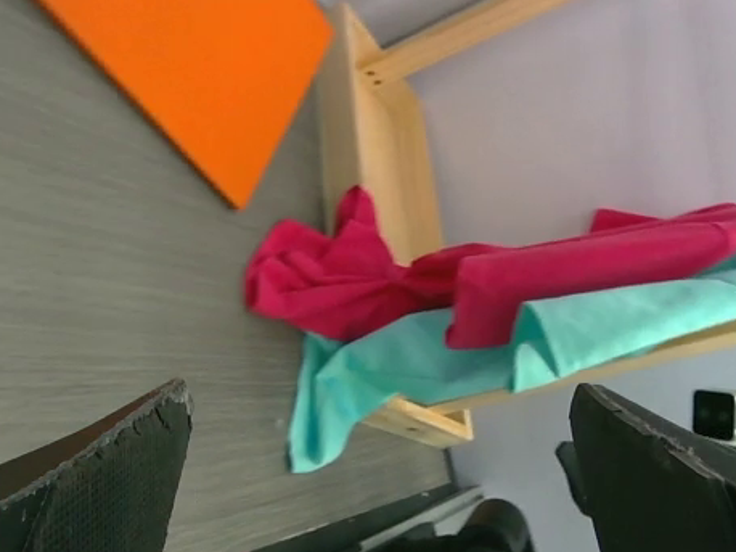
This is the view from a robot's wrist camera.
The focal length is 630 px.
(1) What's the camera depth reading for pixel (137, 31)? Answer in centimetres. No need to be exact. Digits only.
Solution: 52
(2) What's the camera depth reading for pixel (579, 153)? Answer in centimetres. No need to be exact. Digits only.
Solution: 93
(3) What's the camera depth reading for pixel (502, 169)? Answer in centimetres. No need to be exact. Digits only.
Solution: 99
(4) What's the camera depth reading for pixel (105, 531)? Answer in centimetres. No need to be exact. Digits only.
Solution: 10
